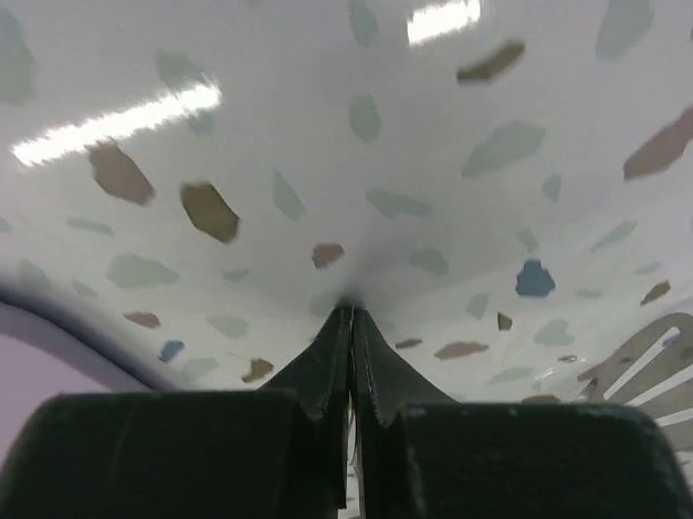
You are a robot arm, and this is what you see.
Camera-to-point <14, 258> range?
approximately 12.1 centimetres
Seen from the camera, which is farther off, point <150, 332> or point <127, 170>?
point <150, 332>
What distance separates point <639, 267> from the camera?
approximately 14.1 centimetres
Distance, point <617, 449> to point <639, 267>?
approximately 13.5 centimetres
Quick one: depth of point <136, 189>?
approximately 10.7 centimetres
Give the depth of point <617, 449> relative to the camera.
approximately 3.1 centimetres
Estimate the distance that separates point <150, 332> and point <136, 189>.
approximately 6.2 centimetres
